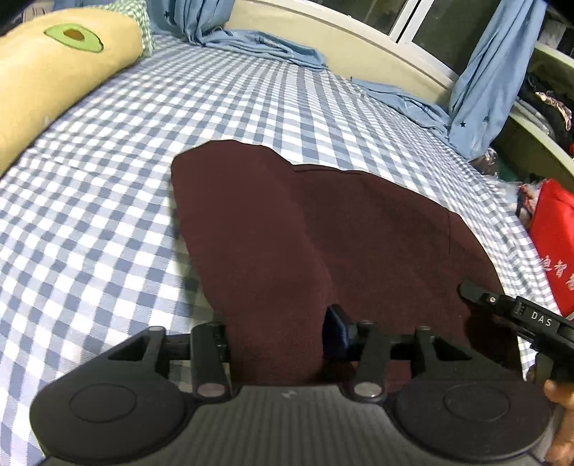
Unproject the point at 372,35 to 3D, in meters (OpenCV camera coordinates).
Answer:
(0.393, -1.017, 0.920)

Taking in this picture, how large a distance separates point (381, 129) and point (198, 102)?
1.567 ft

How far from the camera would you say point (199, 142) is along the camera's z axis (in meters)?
0.298

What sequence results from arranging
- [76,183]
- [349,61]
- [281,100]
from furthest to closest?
1. [349,61]
2. [281,100]
3. [76,183]

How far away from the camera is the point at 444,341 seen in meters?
0.082

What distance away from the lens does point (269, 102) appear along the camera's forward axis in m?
0.464

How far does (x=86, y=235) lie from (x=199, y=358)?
6.67 inches

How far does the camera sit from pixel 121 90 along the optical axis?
1.115 ft

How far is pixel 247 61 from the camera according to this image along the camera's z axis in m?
0.693

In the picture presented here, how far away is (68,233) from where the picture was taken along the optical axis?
0.160 m

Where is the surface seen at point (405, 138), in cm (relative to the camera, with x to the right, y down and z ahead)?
(33.7, -32.4, 67.9)

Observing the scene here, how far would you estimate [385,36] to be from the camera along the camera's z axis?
91.5 centimetres

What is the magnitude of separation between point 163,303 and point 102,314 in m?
0.044

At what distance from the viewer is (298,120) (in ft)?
1.471

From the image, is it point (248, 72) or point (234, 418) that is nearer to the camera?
point (234, 418)

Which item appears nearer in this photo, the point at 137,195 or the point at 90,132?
the point at 137,195

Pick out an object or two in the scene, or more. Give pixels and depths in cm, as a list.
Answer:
- bed (108,215): 18.6 cm

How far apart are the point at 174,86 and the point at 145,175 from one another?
0.292 meters
